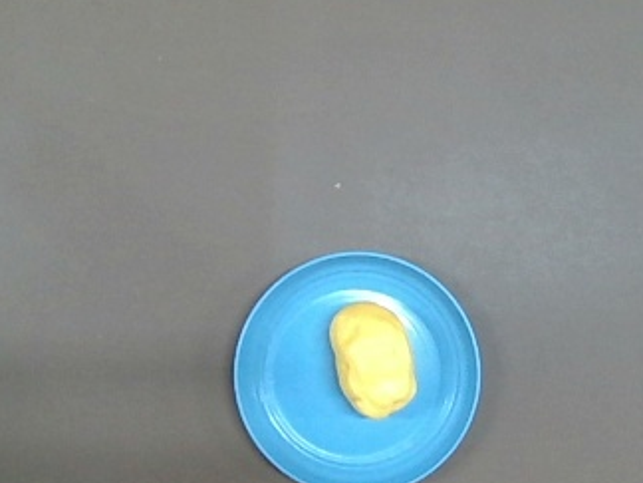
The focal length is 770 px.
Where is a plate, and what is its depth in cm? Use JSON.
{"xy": [302, 422], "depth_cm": 63.8}
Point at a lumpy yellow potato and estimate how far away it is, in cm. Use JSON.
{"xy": [372, 348], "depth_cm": 58.7}
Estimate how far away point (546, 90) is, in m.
0.622
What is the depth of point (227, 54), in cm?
61.8
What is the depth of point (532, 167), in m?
0.627
